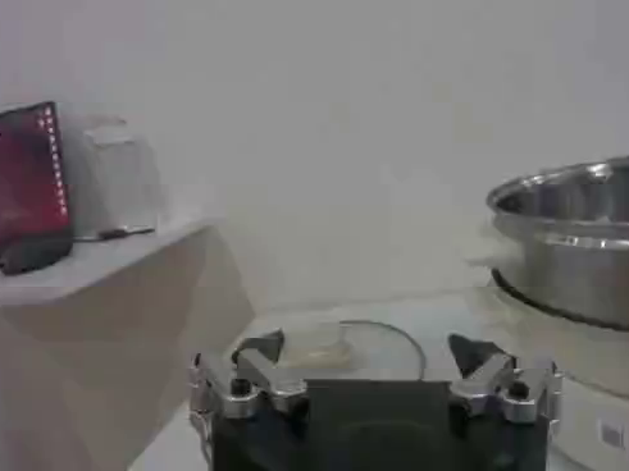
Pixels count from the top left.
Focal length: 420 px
Question: depth of the spot at pixel column 108, row 402
(in centimeters) A rough figure will do.
Answer: About 103 cm

Question: Does the camera see the spot at pixel column 4, row 137 from a shorter distance than the spot at pixel column 384, row 128?
Answer: No

Question: For this image, determine the depth of the spot at pixel column 222, row 175. (in centimeters) A rough figure will do.
Answer: About 81 cm

